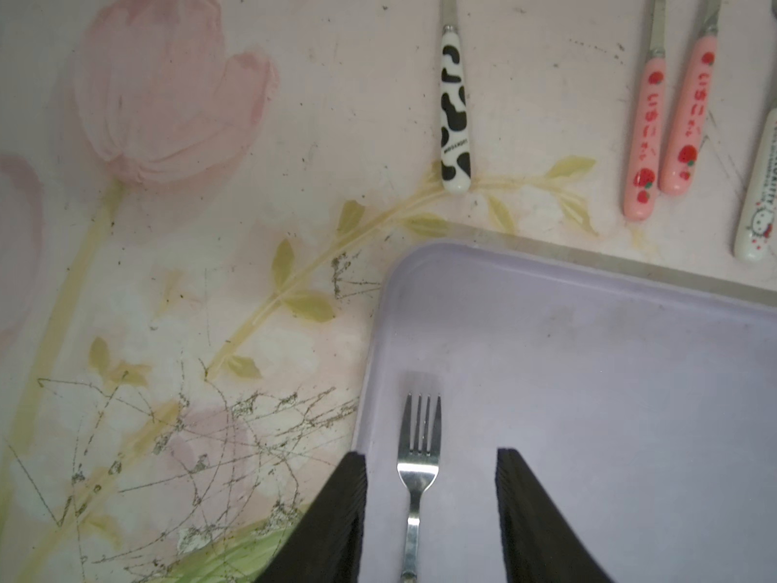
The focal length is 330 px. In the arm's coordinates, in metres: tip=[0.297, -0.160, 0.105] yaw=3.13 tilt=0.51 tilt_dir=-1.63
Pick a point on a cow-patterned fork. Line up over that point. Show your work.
Cow-patterned fork: pixel (454, 124)
Going straight down, the gripper lands at: (428, 386)
Offset right in the image ≈ 0.014 m
Offset up in the image ≈ 0.133 m
Image right, in the arm's axes = (cos(yaw), sin(yaw)) = (cos(3.13), sin(3.13)) = (-1.000, 0.012)
Image up, in the arm's axes = (-sin(yaw), cos(yaw)) = (-0.012, -1.000)
Move = offset right × image right + offset up × image up = 0.014 × (-1.000, 0.012) + 0.133 × (-0.012, -1.000) = (-0.016, -0.133) m
Goal = tip + move = (0.297, -0.160) + (-0.016, -0.133) = (0.281, -0.293) m
Distance to move = √((-0.016)² + (-0.133)²) = 0.134 m
Lined up before moving (within 0.02 m)? 0.134 ≥ 0.02, so no
